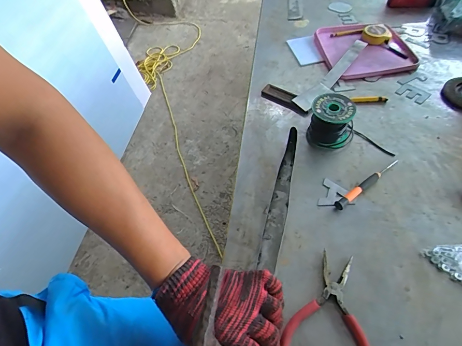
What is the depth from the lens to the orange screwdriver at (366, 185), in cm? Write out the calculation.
Opposite edges: (335, 208), (396, 159)
Physical span parallel to the image plane: about 12.4 cm
Span in the image = sqrt((396 - 335)^2 + (208 - 159)^2) = 78 px
Focal length: about 310 px
Depth = focal length * physical span / span in the image = 310 * 12.4 / 78 = 49.3 cm
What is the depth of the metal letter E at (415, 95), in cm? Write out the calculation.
Opposite edges: (399, 87), (426, 99)
Physical span parallel to the image plane: about 6.0 cm
Span in the image = sqrt((426 - 399)^2 + (99 - 87)^2) = 30 px
Depth = focal length * physical span / span in the image = 310 * 6.0 / 30 = 62.0 cm
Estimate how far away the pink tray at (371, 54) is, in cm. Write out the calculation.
Opposite edges: (321, 55), (409, 47)
Physical span parallel to the image plane: about 19.9 cm
Span in the image = sqrt((409 - 321)^2 + (55 - 47)^2) = 88 px
Depth = focal length * physical span / span in the image = 310 * 19.9 / 88 = 70.1 cm
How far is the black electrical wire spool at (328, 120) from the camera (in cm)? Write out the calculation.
Opposite edges: (331, 92), (331, 149)
Physical span parallel to the image plane: about 9.7 cm
Span in the image = 149 - 92 = 57 px
Depth = focal length * physical span / span in the image = 310 * 9.7 / 57 = 52.8 cm
